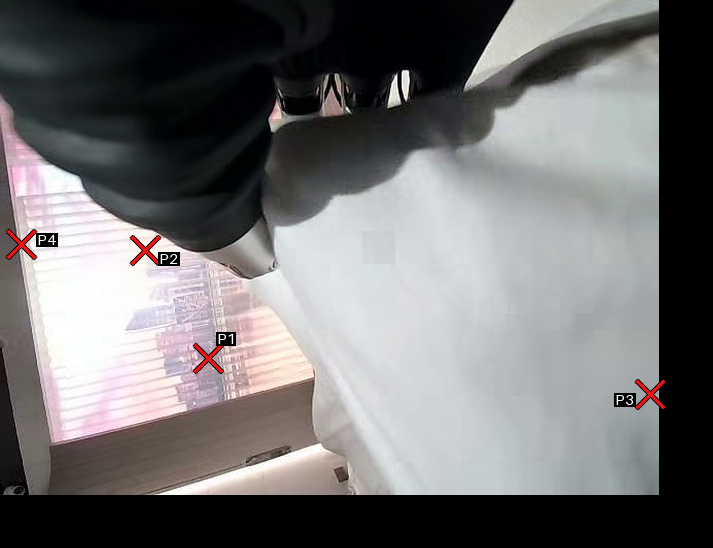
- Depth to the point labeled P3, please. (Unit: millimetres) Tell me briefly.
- 101 mm or so.
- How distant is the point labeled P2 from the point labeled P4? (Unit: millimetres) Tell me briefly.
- About 395 mm apart.
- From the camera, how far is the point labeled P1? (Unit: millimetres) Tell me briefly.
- 1417 mm or so.
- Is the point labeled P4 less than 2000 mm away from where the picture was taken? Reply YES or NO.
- YES
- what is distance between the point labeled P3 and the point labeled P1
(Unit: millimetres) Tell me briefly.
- The distance is about 1478 mm.
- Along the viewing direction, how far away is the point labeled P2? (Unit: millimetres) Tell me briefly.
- Its depth is about 1306 mm.
